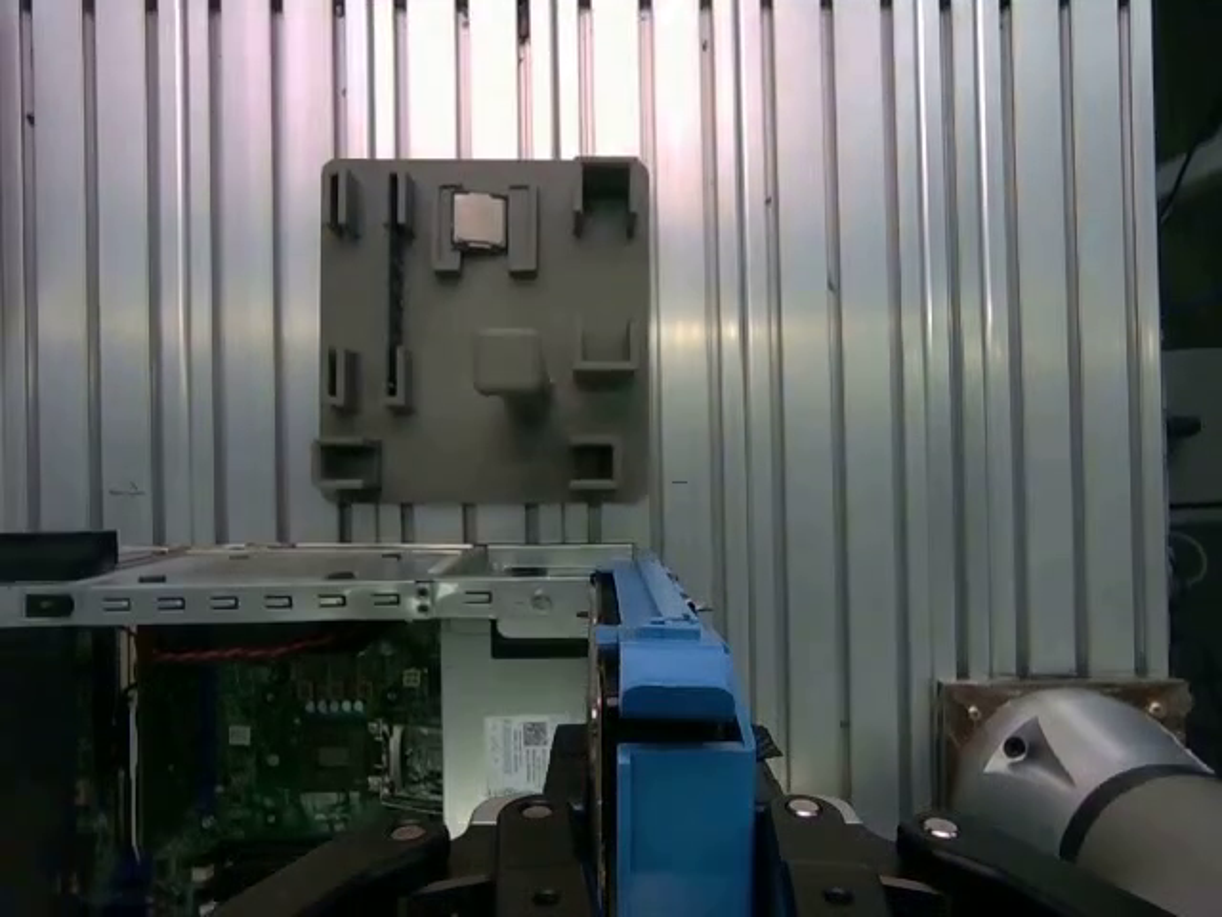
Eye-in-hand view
Prompt: What does the square metal-capped processor chip at [482, 230] measure across? Give it in mm. Tell me briefly.
Response: Around 32 mm across.

Prompt: Please report the distance between the lens and the square metal-capped processor chip at [482, 230]. Give it in mm. Tell me briefly.
Response: Roughly 473 mm.

